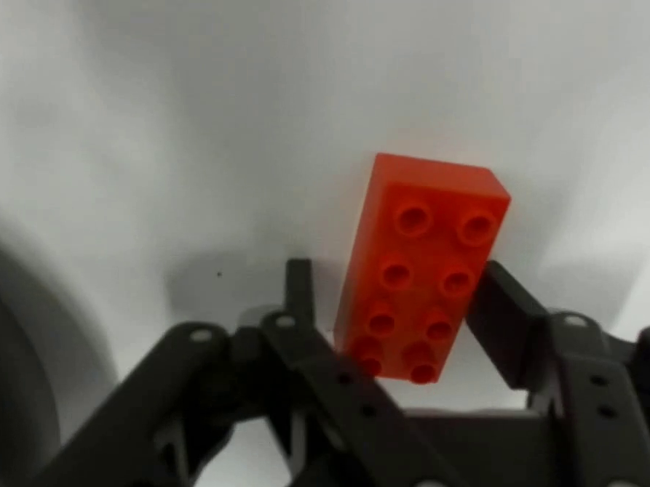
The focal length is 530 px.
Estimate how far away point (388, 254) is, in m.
0.135
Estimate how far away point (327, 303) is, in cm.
16.8
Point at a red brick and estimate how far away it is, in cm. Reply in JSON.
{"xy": [423, 265], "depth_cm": 13.7}
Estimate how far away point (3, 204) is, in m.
0.151
